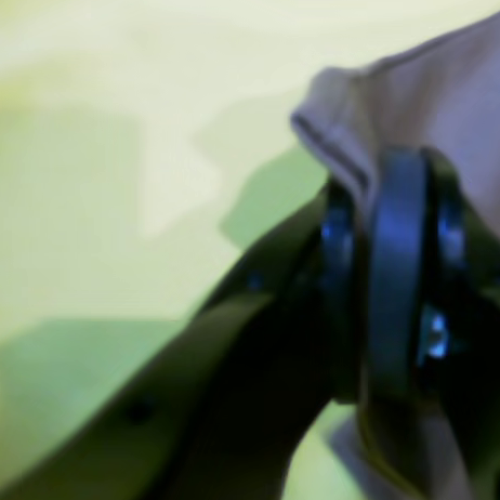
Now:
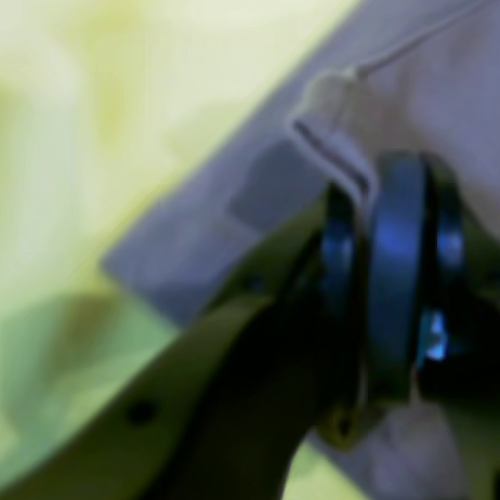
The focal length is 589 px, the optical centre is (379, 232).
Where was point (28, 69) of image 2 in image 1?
hidden
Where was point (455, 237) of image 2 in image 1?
on the gripper
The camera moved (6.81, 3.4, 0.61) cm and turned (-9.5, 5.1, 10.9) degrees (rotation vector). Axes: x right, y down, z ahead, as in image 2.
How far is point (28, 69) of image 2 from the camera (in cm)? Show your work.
Match in image 1: hidden, so can't triangulate
Estimated depth: about 13.9 cm
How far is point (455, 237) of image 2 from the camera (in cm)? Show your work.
Match in image 1: it moves with the camera, so can't triangulate
Estimated depth: about 9.7 cm
